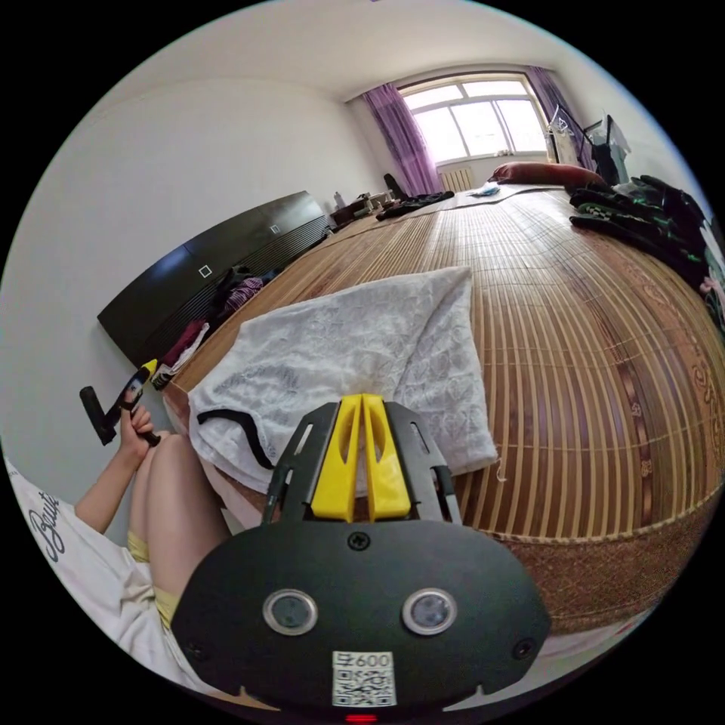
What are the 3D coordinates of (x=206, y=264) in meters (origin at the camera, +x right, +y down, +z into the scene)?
(-1.504, -1.071, 1.646)

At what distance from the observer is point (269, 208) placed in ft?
6.987

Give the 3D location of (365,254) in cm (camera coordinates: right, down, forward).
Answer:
(3.7, -54.4, 90.3)

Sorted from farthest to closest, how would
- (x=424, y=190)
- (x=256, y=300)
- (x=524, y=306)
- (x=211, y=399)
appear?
(x=424, y=190), (x=256, y=300), (x=211, y=399), (x=524, y=306)

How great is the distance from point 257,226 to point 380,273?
2.363m

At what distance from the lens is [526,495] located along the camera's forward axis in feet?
0.438

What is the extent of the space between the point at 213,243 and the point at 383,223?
1728 mm

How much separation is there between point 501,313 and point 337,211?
3788mm

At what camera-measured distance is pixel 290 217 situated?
2.374m

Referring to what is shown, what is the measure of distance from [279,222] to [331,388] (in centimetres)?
292.9

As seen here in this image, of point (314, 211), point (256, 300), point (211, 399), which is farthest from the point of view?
point (314, 211)

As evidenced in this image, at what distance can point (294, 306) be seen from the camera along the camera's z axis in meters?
0.598

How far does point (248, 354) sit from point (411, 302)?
49.0 cm

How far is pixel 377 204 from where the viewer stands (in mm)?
2935

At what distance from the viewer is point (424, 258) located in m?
0.600

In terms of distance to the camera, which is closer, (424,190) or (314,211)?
(314,211)

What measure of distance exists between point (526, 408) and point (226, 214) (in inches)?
116.01

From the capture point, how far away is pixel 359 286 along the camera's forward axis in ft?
1.649

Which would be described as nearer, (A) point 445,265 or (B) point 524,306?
(B) point 524,306

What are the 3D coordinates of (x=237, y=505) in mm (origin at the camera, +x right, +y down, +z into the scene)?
(-204, 227, 287)

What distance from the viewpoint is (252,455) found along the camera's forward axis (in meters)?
0.293

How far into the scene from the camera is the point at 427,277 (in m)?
0.398

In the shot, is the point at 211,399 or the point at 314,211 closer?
the point at 211,399
